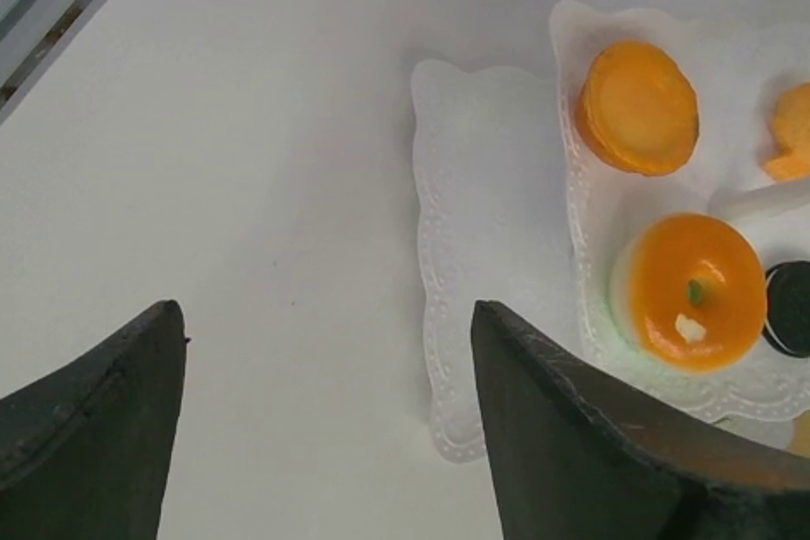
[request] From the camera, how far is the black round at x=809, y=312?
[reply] 34.5 cm
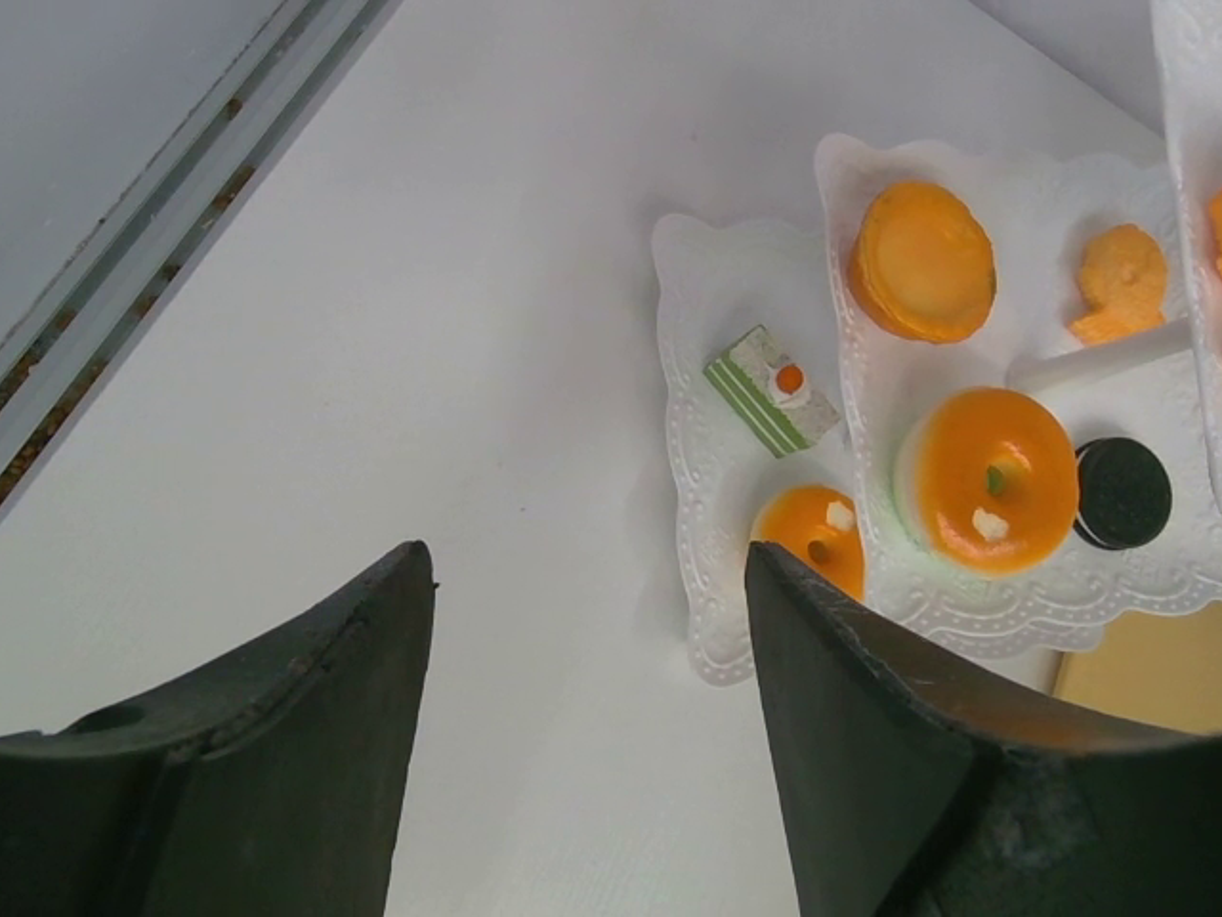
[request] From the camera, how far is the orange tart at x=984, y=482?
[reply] 29.0 cm
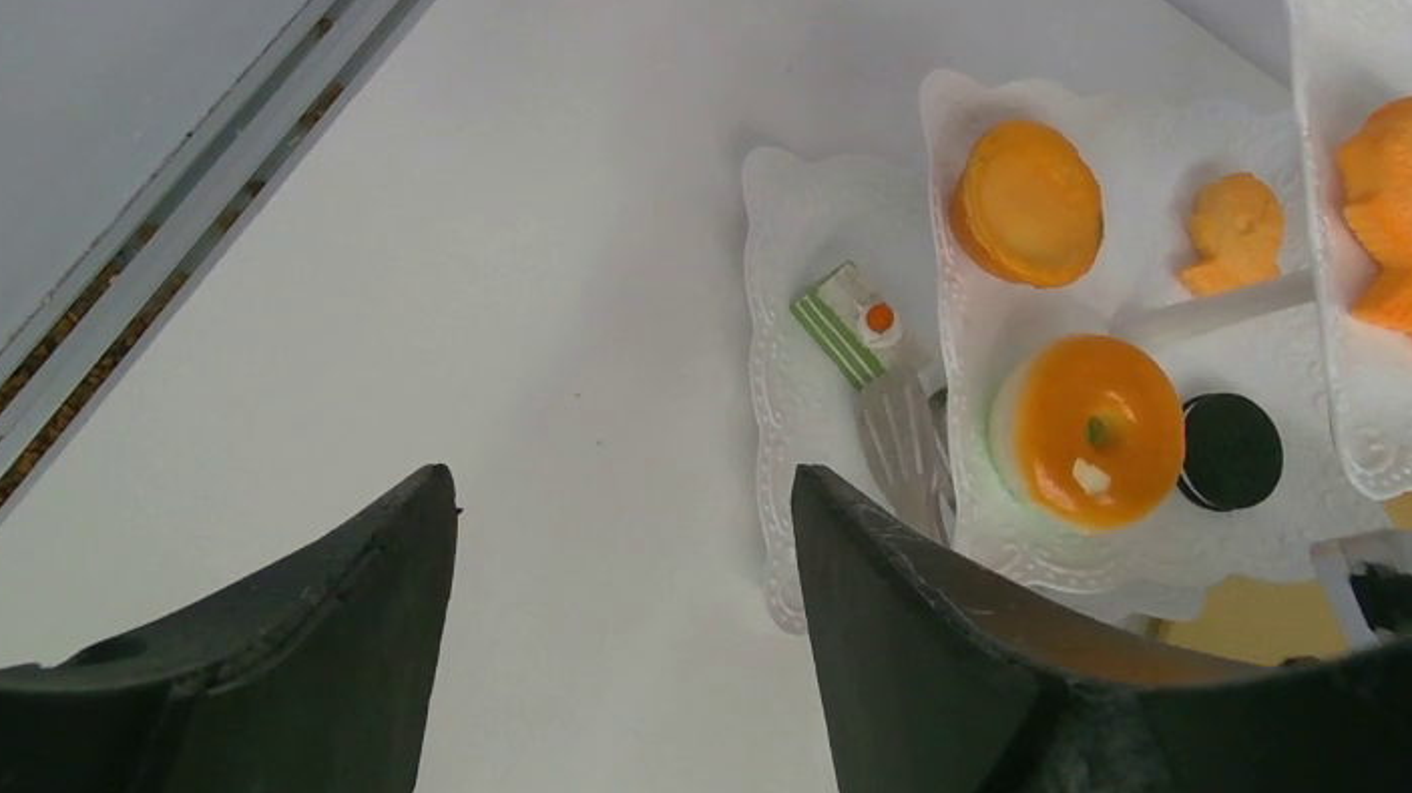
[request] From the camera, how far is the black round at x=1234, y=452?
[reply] 33.0 cm
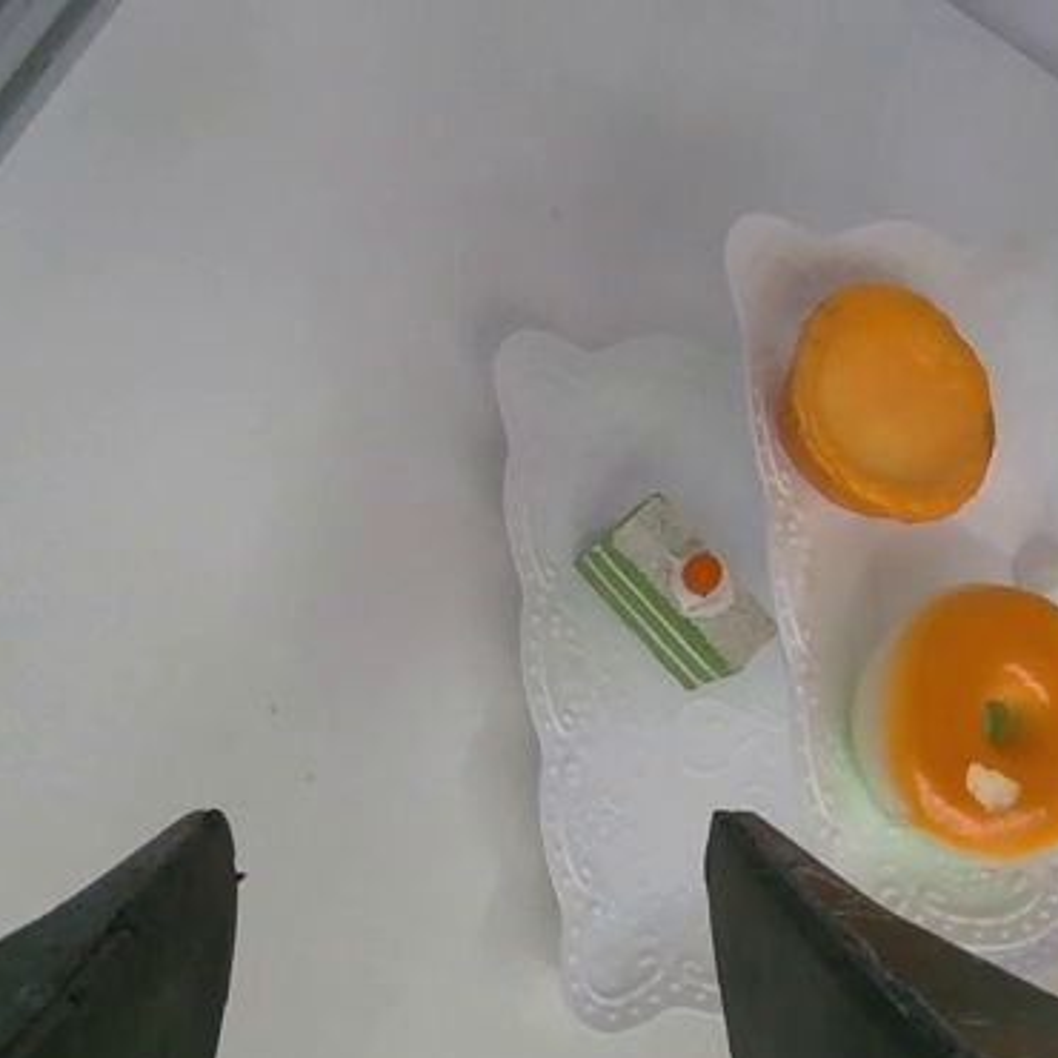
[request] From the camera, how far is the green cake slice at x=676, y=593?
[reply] 42.8 cm
